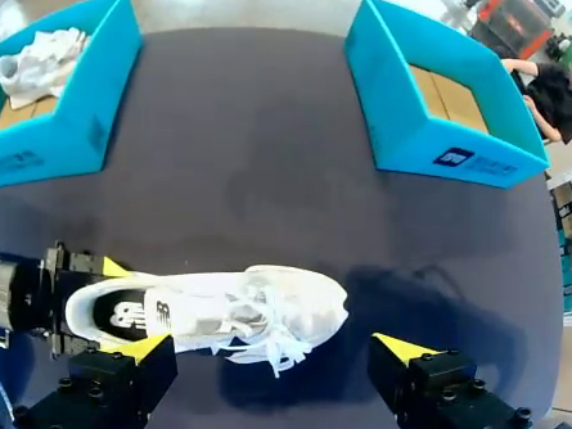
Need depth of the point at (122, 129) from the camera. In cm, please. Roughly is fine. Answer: roughly 35 cm
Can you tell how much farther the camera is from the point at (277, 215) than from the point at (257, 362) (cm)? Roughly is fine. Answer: roughly 6 cm
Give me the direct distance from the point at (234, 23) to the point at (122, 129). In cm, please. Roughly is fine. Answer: roughly 33 cm
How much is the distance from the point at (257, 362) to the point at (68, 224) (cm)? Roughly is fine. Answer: roughly 32 cm
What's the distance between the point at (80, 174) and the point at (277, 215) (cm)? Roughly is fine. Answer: roughly 30 cm
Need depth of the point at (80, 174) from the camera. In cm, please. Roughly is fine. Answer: roughly 31 cm
